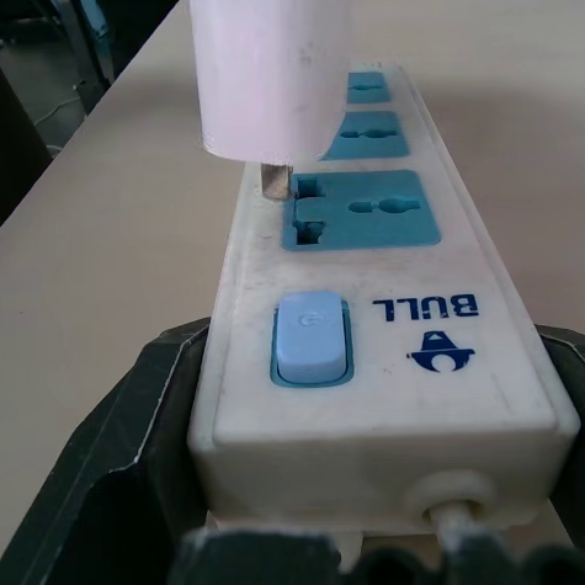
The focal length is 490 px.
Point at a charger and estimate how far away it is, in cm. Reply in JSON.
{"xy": [266, 75], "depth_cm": 7.4}
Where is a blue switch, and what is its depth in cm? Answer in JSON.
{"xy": [308, 336], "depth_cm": 7.4}
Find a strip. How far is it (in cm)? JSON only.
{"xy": [430, 387], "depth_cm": 7.0}
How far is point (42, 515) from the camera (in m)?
0.055
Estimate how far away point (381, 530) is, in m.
0.077
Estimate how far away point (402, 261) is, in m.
0.091
